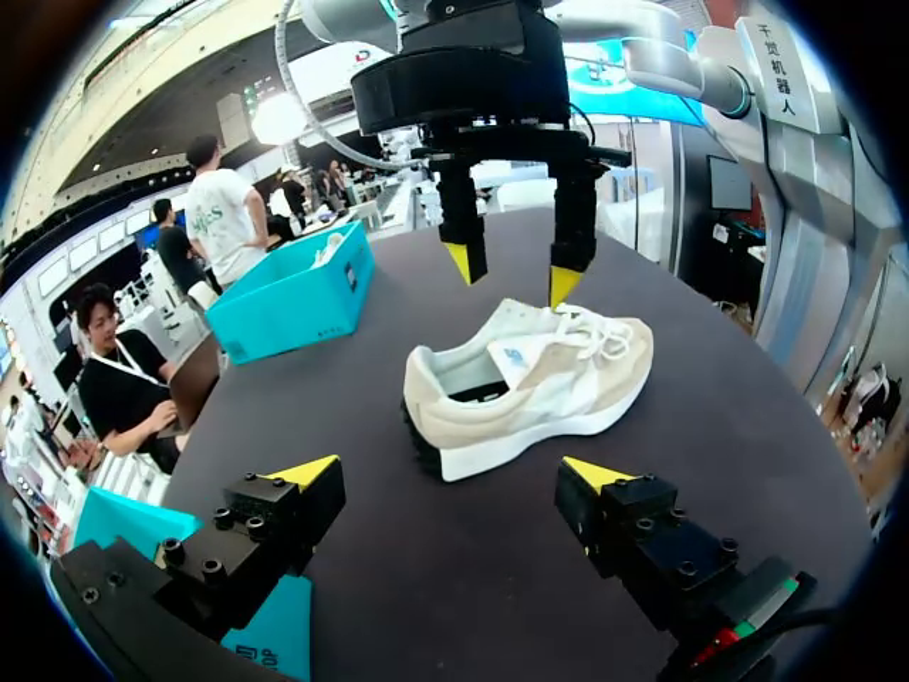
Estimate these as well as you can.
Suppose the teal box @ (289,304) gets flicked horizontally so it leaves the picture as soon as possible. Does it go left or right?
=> left
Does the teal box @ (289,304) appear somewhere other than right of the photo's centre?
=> yes
